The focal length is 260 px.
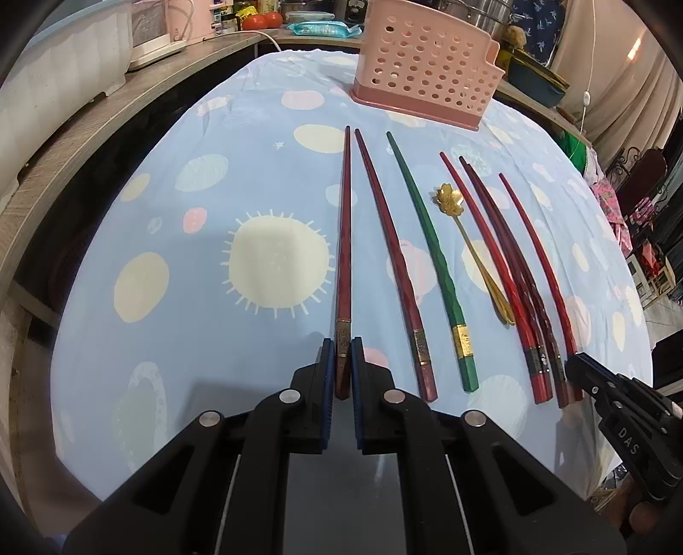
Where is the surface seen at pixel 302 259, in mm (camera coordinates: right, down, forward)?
(-24, -10, 153)

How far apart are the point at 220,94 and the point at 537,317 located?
420 mm

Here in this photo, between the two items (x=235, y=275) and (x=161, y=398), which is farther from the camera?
(x=235, y=275)

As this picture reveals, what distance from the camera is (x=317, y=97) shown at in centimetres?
26.1

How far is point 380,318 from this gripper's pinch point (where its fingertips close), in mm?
27

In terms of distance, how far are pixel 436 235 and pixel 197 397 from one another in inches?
7.01

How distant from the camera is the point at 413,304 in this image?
147mm

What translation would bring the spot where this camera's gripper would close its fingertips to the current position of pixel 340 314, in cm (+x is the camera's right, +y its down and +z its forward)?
(-0.1, -1.5, 0.7)

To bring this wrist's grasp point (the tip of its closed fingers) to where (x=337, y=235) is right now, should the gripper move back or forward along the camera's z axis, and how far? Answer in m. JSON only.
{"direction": "forward", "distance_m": 0.035}

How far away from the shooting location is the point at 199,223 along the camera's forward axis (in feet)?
0.51

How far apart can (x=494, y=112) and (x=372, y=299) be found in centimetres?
49.1

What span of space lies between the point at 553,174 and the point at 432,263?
334 millimetres

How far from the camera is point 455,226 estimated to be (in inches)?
7.33

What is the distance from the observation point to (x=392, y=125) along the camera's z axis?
0.25m

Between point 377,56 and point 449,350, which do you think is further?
point 377,56

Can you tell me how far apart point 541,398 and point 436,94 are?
33.3 cm

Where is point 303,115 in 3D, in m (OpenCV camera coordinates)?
(-0.040, -0.169, 0.236)

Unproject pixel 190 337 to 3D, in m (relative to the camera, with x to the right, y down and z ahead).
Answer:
(-0.081, 0.032, 0.121)

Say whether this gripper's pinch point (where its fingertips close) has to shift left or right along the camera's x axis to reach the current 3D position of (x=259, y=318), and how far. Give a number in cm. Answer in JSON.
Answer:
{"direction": "left", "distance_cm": 4.3}

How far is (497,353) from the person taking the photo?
14.0cm

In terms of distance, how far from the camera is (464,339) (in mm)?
138

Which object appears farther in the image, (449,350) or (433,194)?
(433,194)

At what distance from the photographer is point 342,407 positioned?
116 millimetres

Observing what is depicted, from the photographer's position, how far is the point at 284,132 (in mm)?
216

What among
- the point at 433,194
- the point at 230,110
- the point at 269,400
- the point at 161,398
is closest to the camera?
the point at 269,400

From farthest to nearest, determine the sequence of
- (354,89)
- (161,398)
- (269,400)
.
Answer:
(354,89) → (161,398) → (269,400)

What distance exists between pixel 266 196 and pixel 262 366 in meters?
0.12
